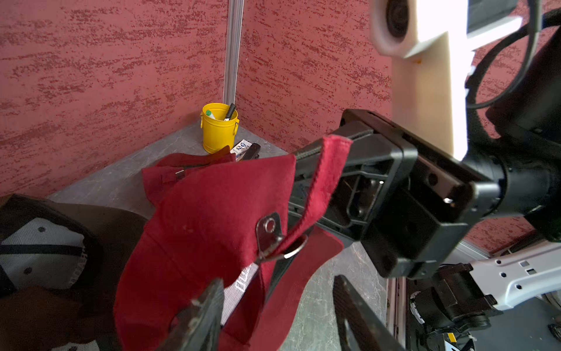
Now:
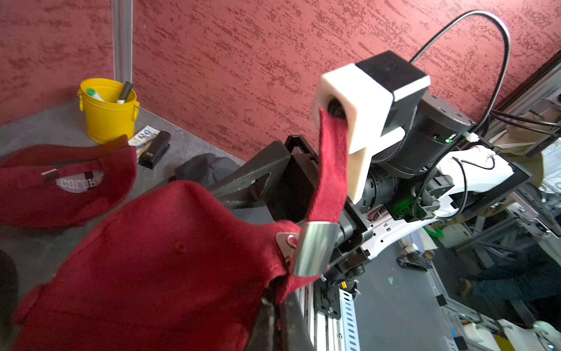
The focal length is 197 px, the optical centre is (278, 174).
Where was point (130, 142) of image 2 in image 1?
[231, 152]
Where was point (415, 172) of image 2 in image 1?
moved
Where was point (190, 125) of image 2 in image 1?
[276, 138]
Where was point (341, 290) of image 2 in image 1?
[448, 344]
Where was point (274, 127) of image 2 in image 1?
hidden
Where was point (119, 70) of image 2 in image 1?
[226, 97]
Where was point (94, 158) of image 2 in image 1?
[207, 163]
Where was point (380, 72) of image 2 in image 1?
moved
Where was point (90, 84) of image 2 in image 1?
[208, 108]
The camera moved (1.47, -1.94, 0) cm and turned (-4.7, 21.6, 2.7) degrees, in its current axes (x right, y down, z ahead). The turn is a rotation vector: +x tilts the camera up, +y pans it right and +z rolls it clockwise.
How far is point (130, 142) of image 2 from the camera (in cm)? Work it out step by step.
Same point in image 1: (231, 152)
Lens distortion: small
Without the rotation = (231, 152) rotated by (4.7, -21.6, -2.7) degrees = (137, 134)
Disparity in y = 134 − 142 = -8 px, too small to triangulate
Estimated depth ≈ 50.2 cm
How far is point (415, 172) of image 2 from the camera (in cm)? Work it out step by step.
Same point in image 1: it moved, so can't triangulate
Estimated depth ≈ 18.0 cm
